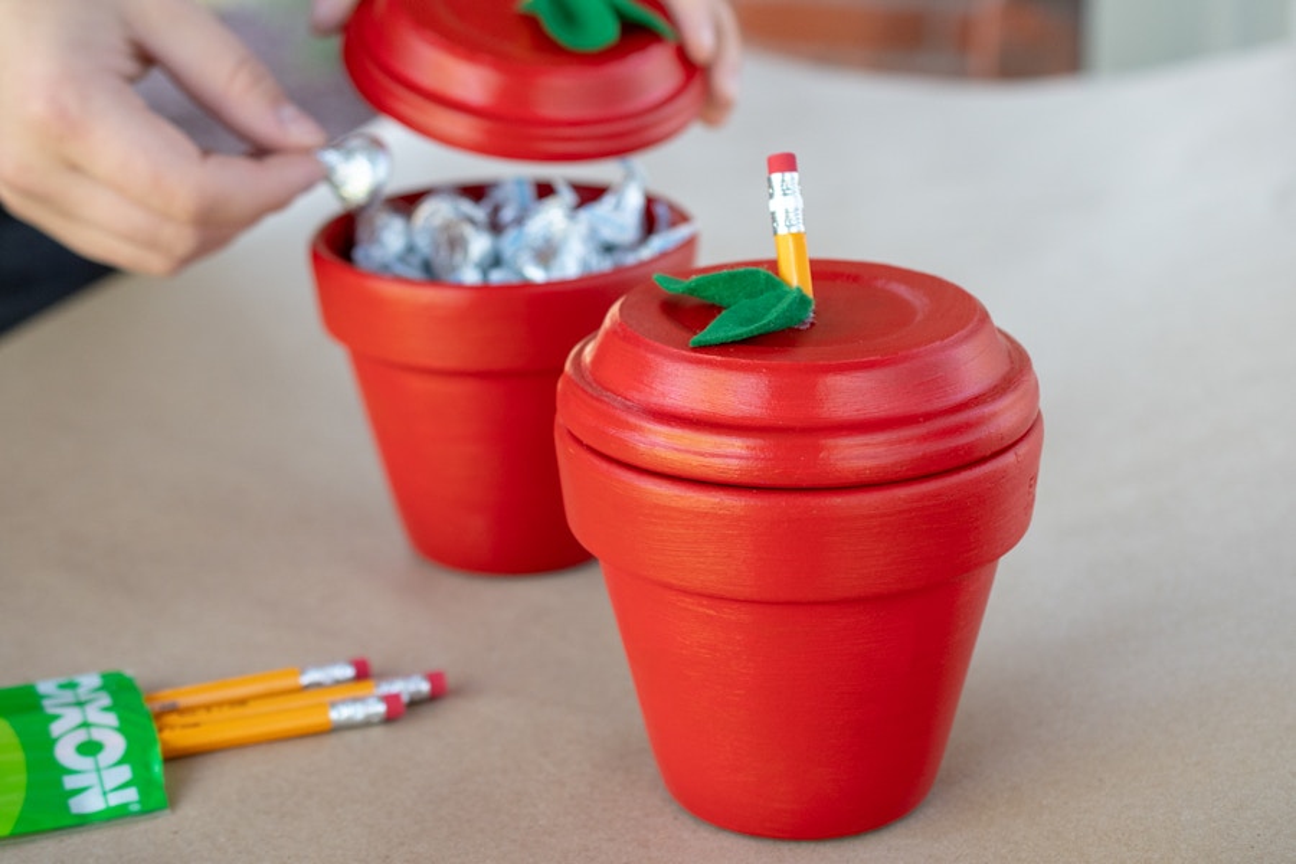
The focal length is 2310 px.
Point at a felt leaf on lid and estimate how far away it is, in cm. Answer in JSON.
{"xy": [743, 303], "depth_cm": 50.5}
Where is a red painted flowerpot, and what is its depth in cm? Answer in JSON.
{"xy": [802, 537], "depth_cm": 48.2}
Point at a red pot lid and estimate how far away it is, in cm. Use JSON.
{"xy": [805, 385], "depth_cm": 48.1}
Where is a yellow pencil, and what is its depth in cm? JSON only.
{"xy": [308, 697], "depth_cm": 59.1}
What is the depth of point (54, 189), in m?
0.644
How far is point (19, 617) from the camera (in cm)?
65.4
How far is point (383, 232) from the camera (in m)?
0.675
